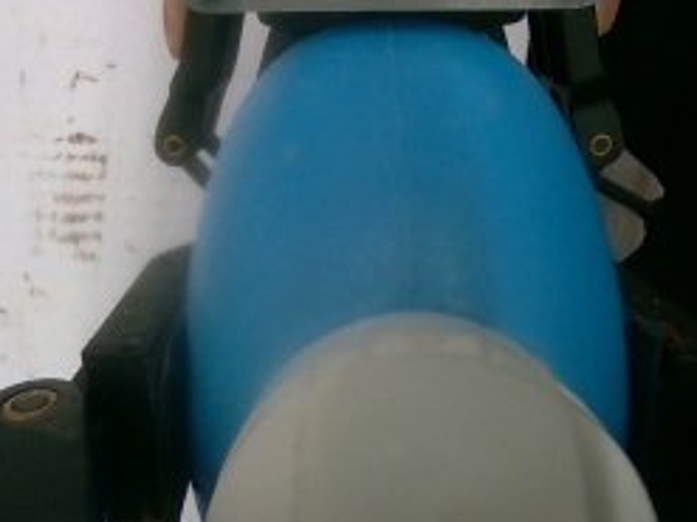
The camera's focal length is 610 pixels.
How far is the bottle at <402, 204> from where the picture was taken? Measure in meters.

Estimated at 0.069 m.

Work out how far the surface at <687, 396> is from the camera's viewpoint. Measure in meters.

Close to 0.072 m.

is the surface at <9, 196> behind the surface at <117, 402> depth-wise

Yep

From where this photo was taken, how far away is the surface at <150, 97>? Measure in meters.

It's roughly 0.331 m from the lens.

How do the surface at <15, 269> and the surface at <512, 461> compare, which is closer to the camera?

The surface at <512, 461> sits closer.

